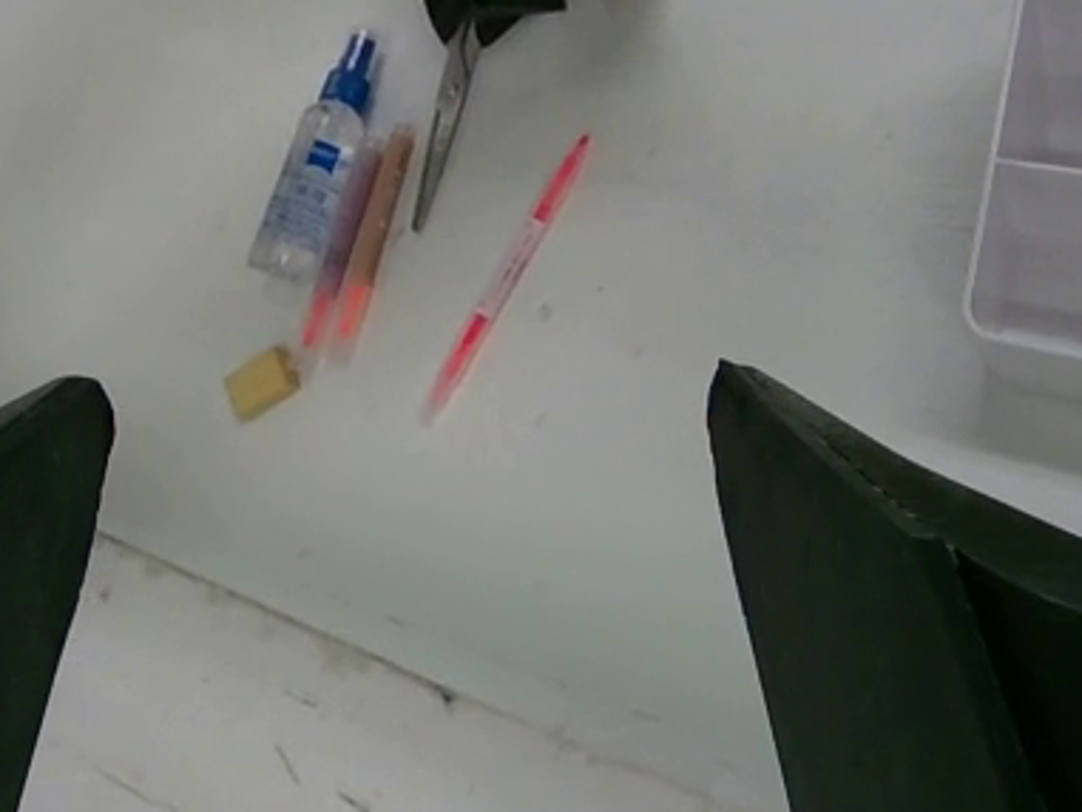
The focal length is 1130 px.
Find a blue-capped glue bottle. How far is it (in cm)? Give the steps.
Pixel: (322, 154)
Opposite edges: (279, 274), (368, 35)
Size in pixels = √((368 − 279)² + (274 − 35)²) = 255 px
Real size ≈ 12.7 cm
Depth = focal length × real size ÷ size in pixels = 1130 × 12.7 ÷ 255 = 56.3 cm
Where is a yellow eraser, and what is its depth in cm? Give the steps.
Pixel: (265, 381)
Opposite edges: (231, 404), (290, 364)
Size in pixels = √((290 − 231)² + (404 − 364)²) = 71 px
Real size ≈ 3.6 cm
Depth = focal length × real size ÷ size in pixels = 1130 × 3.6 ÷ 71 = 57.3 cm
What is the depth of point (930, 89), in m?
0.434
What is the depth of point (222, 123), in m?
0.617
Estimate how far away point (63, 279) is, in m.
0.640
